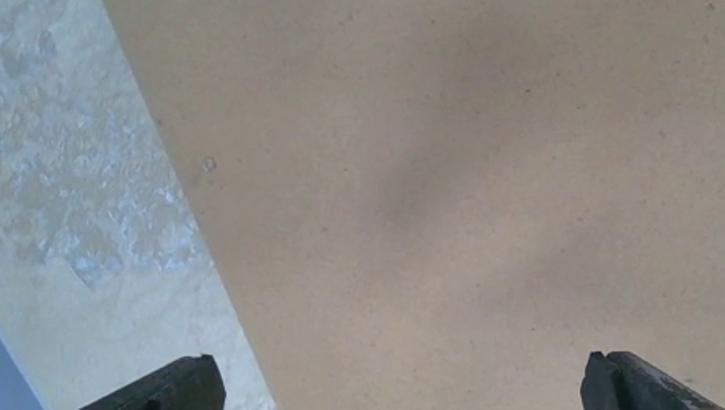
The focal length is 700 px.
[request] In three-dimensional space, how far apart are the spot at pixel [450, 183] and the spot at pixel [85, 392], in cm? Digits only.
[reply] 18.2
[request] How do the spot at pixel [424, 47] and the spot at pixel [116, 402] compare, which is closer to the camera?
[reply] spot at pixel [116, 402]
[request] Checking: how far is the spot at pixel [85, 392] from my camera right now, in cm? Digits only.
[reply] 30.2
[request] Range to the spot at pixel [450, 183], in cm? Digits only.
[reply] 23.3
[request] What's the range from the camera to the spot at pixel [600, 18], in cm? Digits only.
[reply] 20.6
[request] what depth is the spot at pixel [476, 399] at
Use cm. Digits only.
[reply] 24.9
